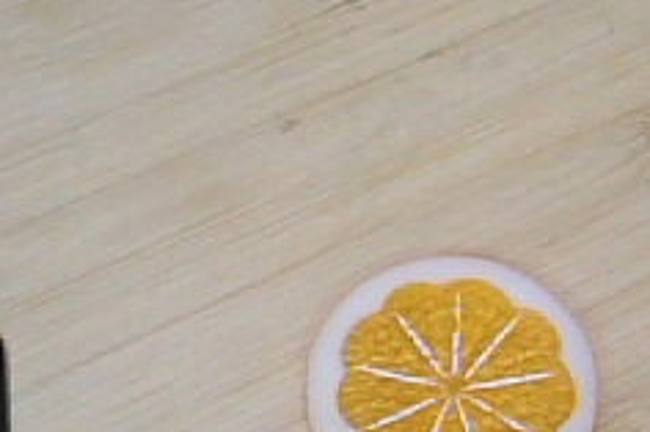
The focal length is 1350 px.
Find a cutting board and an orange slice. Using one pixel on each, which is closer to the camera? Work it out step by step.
Cutting board: pixel (216, 26), depth ≈ 32.5 cm
Orange slice: pixel (455, 381), depth ≈ 27.2 cm
Compare the depths: 27.2 < 32.5
Closer: orange slice
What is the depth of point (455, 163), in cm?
30.6
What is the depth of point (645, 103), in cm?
31.7
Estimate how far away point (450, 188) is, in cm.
30.2
